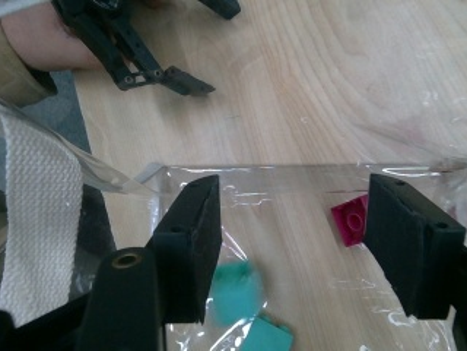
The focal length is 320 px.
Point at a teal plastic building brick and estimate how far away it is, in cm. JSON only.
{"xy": [269, 332], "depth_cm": 23.0}
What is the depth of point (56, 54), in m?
0.259
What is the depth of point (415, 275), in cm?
7.7
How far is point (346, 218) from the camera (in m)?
0.237
